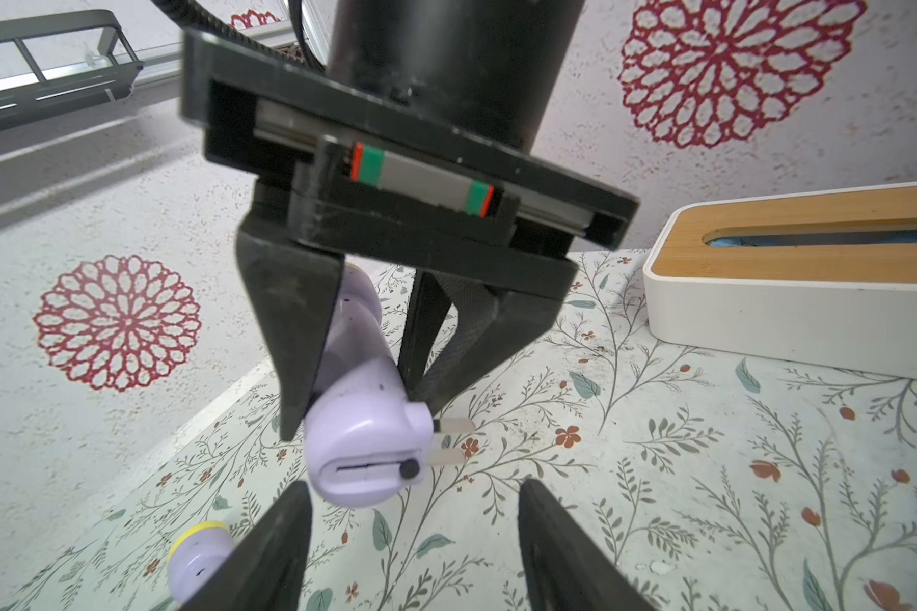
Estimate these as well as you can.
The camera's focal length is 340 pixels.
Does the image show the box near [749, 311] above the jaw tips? yes
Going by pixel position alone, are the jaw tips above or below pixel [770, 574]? above
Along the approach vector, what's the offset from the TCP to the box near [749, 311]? 14.1 cm
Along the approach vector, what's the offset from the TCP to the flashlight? 0.6 cm
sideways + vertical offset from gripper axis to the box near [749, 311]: 22.3 cm to the right / 2.2 cm down
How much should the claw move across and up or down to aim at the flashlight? 1.6 cm to the left / 1.0 cm up
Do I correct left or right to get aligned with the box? right
